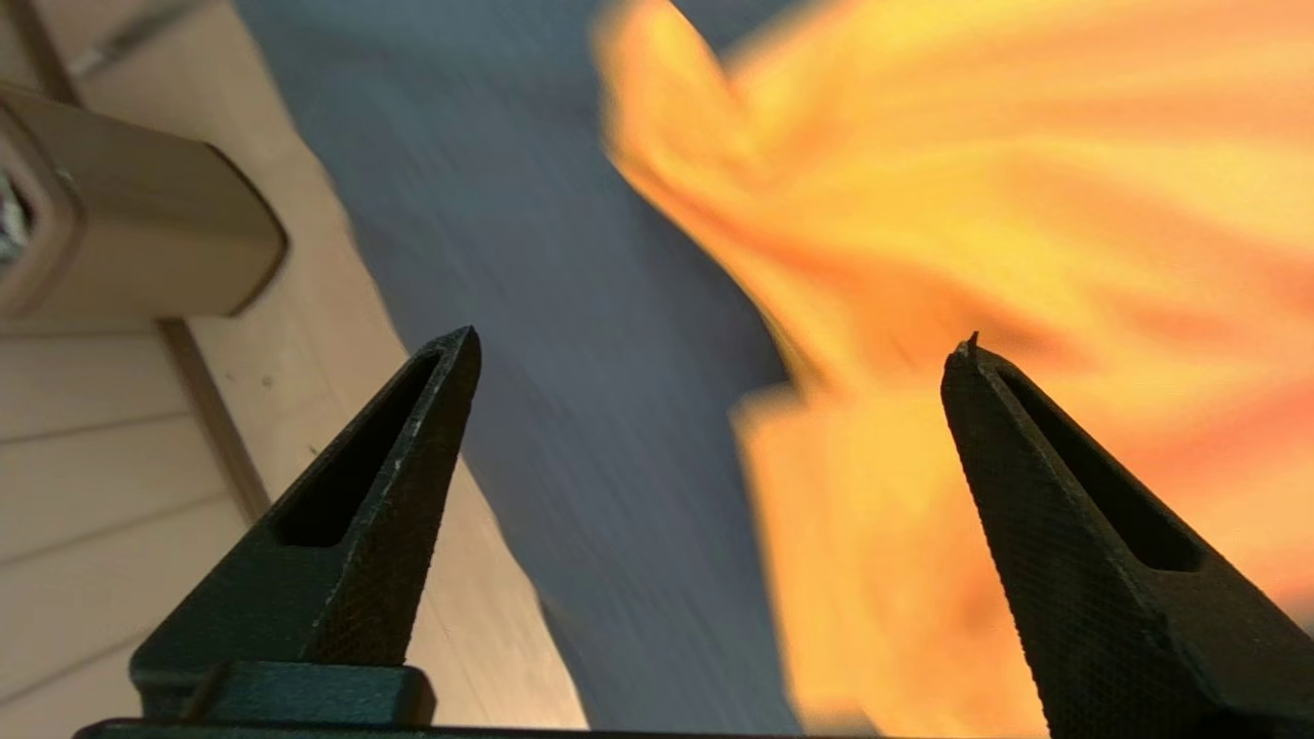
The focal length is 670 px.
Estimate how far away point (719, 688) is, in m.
0.211
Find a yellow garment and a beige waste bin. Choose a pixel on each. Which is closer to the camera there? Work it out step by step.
Yellow garment: pixel (1010, 170), depth ≈ 17.5 cm
Beige waste bin: pixel (157, 242), depth ≈ 78.7 cm
Compare the depths: 17.5 < 78.7
Closer to the camera: yellow garment
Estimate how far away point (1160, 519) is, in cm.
7.7
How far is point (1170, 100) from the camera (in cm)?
16.5
